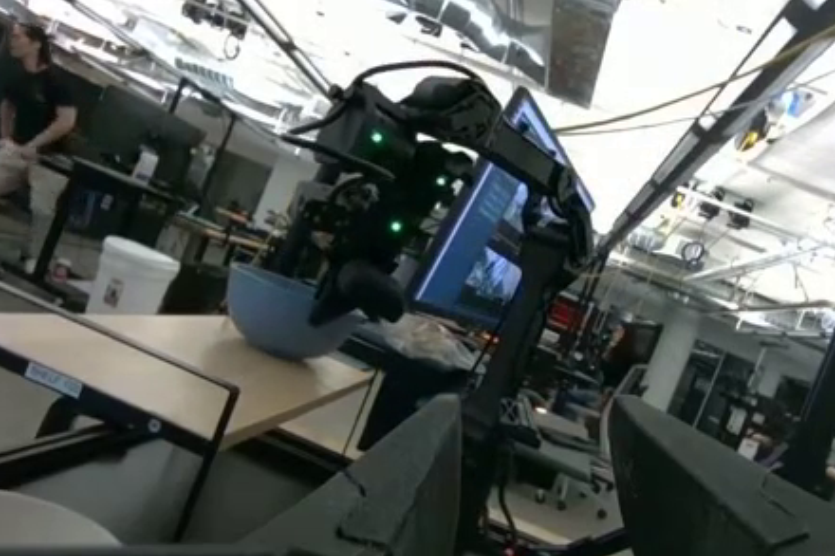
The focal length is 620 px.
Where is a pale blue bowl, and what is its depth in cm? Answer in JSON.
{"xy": [268, 296], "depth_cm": 61.0}
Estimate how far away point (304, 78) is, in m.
4.602
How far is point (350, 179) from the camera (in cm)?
54.1
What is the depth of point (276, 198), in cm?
460.9
